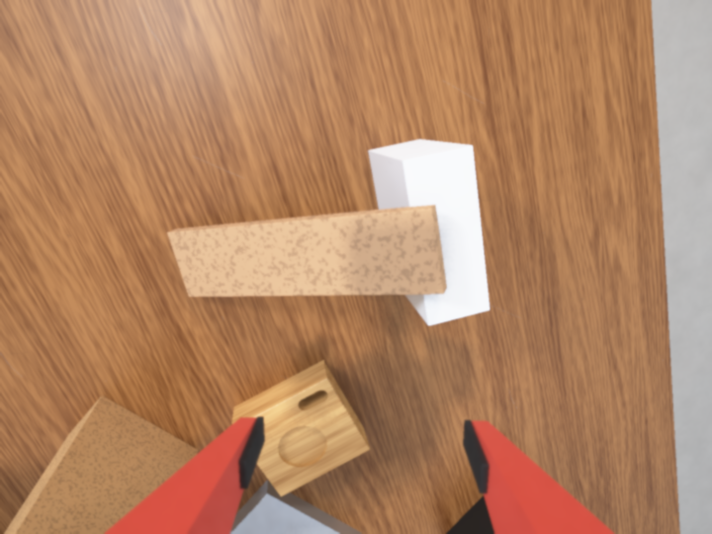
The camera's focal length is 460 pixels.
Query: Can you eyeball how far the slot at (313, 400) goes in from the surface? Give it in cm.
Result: 1.3 cm
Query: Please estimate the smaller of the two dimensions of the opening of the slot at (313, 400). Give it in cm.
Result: 1.1 cm
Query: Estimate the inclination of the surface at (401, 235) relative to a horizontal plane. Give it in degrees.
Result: 33 degrees
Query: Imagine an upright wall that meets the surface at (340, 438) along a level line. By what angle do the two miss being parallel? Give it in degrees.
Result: 90 degrees
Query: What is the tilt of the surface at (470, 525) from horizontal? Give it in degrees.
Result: 90 degrees
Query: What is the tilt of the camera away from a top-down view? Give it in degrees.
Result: 20 degrees
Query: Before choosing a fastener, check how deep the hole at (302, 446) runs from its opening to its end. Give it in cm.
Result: 0.4 cm
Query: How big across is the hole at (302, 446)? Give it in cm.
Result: 3.8 cm
